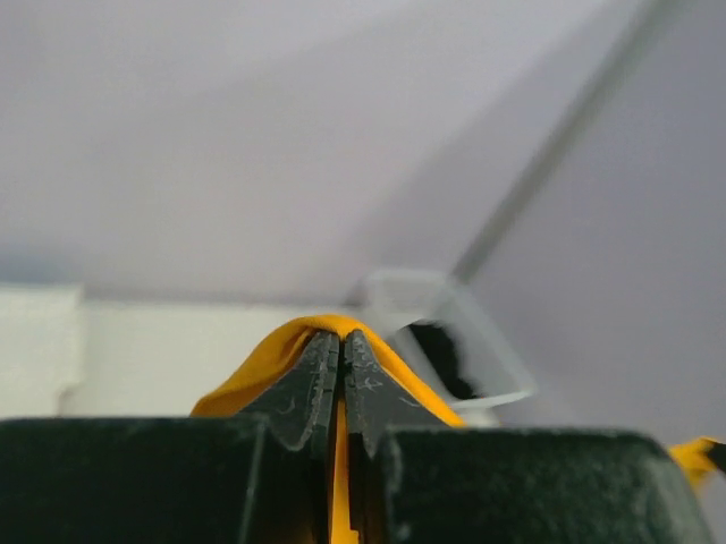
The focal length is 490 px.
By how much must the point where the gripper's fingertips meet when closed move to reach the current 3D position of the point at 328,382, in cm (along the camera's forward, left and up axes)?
(-4.8, 0.0, -0.3)

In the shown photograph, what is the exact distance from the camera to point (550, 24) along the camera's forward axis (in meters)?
0.793

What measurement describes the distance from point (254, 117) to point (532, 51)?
0.476 meters

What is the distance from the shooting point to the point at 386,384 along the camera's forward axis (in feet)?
0.321

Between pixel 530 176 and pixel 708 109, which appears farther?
pixel 530 176

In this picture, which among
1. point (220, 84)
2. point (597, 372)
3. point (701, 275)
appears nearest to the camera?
point (220, 84)

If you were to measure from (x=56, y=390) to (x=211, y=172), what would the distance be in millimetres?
365

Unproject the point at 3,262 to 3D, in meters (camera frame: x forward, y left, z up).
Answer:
(0.696, 0.531, 0.014)

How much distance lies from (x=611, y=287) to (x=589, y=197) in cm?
17.7

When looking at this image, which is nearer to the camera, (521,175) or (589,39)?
(589,39)

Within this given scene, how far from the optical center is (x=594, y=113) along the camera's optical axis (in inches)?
37.08

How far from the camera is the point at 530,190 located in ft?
3.444

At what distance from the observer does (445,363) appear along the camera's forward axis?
0.959 m

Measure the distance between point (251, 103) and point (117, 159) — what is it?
0.656 feet

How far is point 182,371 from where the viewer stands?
77.8 cm

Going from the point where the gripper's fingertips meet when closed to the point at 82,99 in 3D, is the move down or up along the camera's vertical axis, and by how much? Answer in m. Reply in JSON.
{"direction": "up", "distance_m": 0.234}

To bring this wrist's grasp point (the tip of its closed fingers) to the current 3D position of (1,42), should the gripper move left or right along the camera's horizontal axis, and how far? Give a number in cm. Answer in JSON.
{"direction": "left", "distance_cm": 38.9}

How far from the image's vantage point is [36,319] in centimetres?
65.0

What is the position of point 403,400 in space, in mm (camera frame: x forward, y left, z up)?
(90, -7, -24)

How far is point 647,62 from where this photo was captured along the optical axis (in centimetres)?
86.9

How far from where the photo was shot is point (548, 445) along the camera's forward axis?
0.111ft

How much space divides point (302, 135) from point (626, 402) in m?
0.726

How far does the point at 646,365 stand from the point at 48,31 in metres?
0.996

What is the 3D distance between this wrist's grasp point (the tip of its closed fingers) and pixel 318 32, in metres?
0.607

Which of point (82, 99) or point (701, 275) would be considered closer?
point (82, 99)

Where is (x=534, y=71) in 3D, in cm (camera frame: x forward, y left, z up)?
(85.2, -29.6, 34.6)

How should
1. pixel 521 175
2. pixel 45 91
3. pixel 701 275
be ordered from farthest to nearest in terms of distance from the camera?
pixel 521 175 → pixel 701 275 → pixel 45 91
